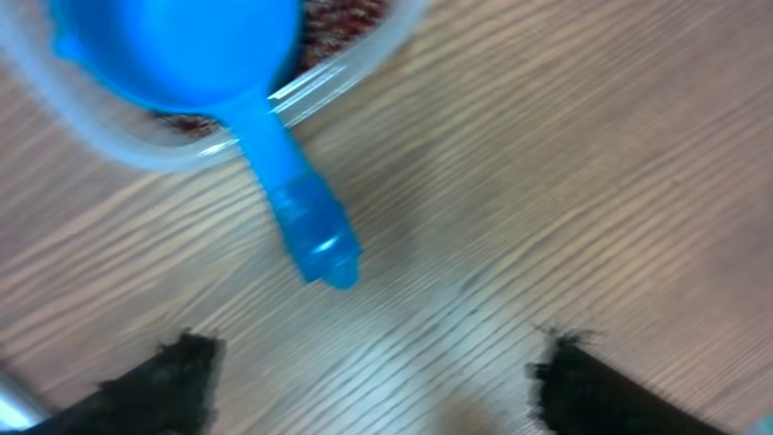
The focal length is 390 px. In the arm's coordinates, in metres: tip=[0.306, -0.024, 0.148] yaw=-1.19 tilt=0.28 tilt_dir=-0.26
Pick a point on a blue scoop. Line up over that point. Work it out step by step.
Blue scoop: pixel (195, 56)
Spot straight below the gripper: (355, 266)
Offset right in the image ≈ -0.070 m
Offset up in the image ≈ 0.091 m
Image right, in the arm's axes = (cos(yaw), sin(yaw)) = (cos(-1.19), sin(-1.19)) = (0.372, -0.928)
Image up, in the arm's axes = (-sin(yaw), cos(yaw)) = (0.928, 0.372)
Move = offset right × image right + offset up × image up = -0.070 × (0.372, -0.928) + 0.091 × (0.928, 0.372) = (0.058, 0.099) m
New position = tip + move = (0.306, -0.024) + (0.058, 0.099) = (0.364, 0.075) m
Distance to move = √(0.058² + 0.099²) = 0.115 m
Lined up before moving (within 0.02 m)? 0.115 ≥ 0.02, so no
